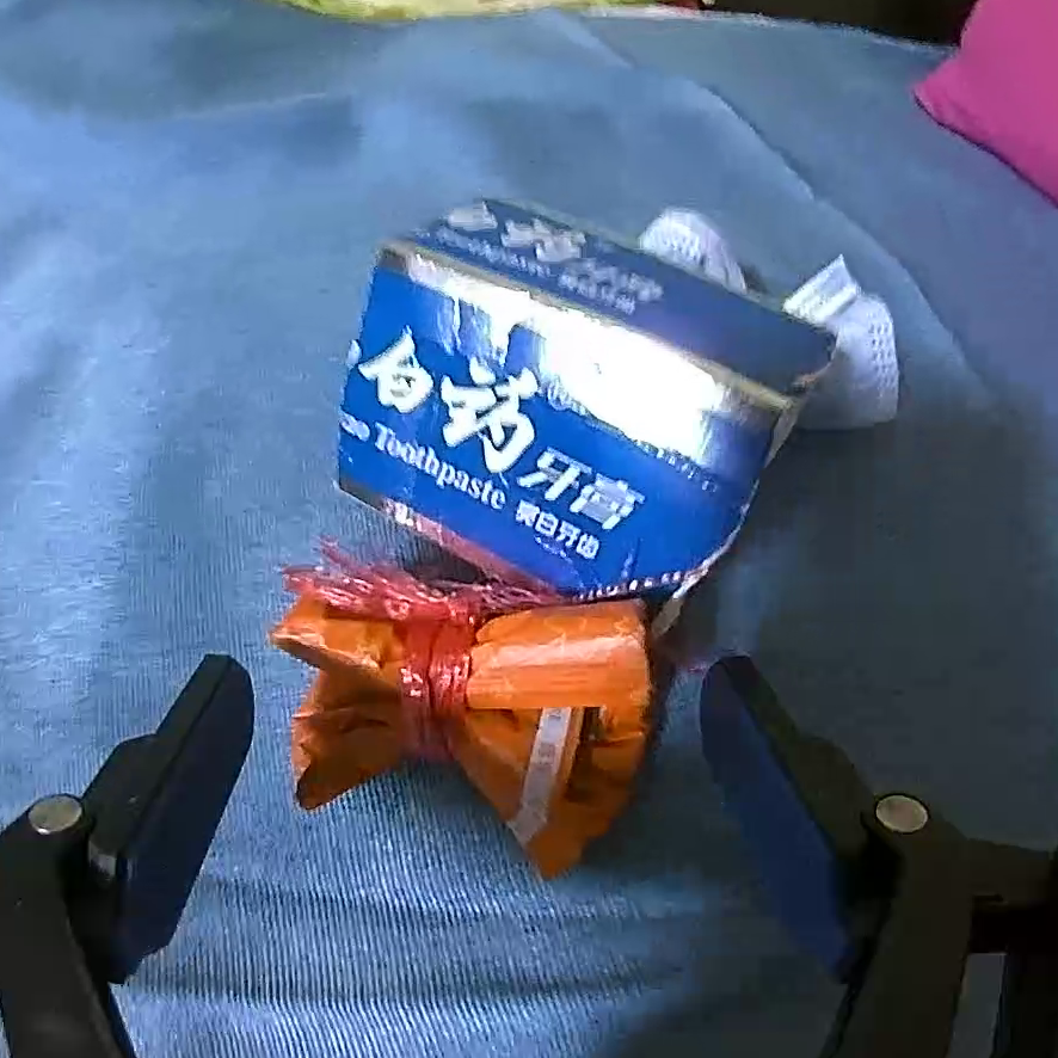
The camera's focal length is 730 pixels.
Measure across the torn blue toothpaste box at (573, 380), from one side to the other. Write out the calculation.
Physical size: about 6.8 cm
Edge pixels: (496, 572), (628, 248)
Size in the image = sqrt((628 - 496)^2 + (572 - 248)^2) = 350 px
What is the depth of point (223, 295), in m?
0.21
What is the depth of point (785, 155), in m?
0.27
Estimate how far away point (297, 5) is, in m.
0.40
